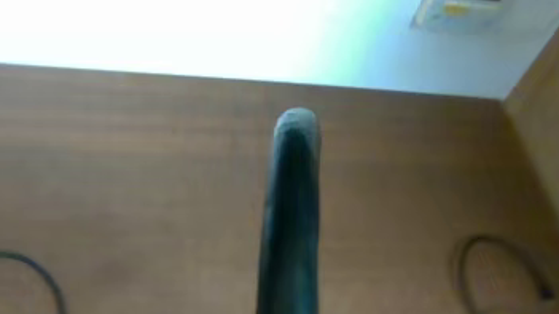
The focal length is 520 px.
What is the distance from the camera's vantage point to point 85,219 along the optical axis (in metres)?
0.60

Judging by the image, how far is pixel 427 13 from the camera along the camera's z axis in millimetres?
749

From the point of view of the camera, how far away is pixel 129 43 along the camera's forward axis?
730mm

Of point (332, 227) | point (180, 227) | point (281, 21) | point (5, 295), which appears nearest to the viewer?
point (5, 295)

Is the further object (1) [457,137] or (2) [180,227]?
(1) [457,137]

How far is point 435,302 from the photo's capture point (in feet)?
2.09

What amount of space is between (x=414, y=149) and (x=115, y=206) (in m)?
0.45

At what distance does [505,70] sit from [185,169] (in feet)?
1.82

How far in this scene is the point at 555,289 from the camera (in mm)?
691

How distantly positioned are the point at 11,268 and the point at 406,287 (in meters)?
0.46

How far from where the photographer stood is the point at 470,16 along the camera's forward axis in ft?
2.51

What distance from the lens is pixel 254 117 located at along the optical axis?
0.76 metres

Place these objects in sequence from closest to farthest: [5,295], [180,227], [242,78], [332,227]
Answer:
1. [5,295]
2. [180,227]
3. [332,227]
4. [242,78]

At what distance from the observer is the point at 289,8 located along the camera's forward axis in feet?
2.35

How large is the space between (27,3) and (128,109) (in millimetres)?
182

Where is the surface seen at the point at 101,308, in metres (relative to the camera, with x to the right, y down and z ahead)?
(-0.188, 0.160, 0.537)

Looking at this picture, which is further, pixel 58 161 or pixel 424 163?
pixel 424 163

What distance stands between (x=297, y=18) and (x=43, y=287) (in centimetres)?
47.1

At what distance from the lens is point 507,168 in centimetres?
81.8

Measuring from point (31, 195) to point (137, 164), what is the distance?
13.1 cm

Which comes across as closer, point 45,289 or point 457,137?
point 45,289

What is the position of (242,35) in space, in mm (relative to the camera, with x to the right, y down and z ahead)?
(-53, -173, 743)

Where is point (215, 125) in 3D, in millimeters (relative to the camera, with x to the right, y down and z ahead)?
(-90, -45, 732)
